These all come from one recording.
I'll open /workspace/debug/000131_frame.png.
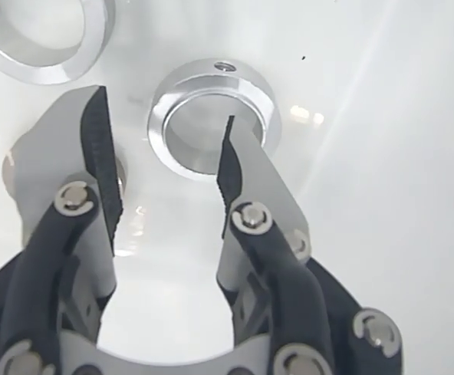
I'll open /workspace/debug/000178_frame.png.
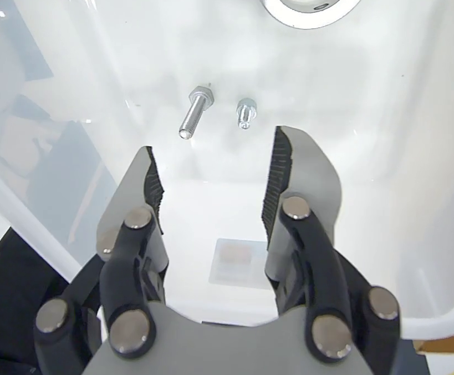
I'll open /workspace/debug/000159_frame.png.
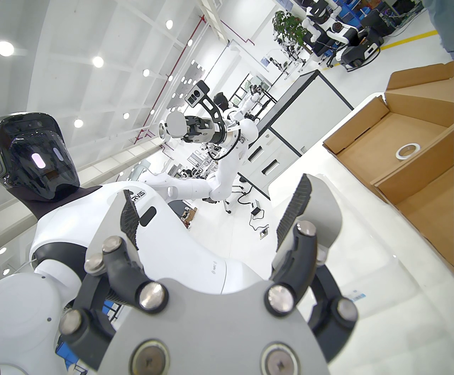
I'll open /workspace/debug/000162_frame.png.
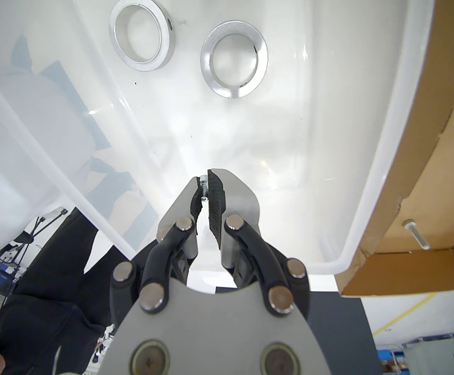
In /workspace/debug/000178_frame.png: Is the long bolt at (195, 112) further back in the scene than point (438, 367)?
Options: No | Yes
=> No
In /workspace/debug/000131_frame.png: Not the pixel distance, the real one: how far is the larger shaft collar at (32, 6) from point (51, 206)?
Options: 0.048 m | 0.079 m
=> 0.079 m
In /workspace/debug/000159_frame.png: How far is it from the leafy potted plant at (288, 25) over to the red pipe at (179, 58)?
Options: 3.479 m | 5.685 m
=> 3.479 m
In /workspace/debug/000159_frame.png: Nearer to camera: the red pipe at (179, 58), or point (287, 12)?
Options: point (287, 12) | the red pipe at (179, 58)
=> point (287, 12)
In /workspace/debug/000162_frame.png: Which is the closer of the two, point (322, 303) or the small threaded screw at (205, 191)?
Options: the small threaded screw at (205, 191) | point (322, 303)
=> the small threaded screw at (205, 191)
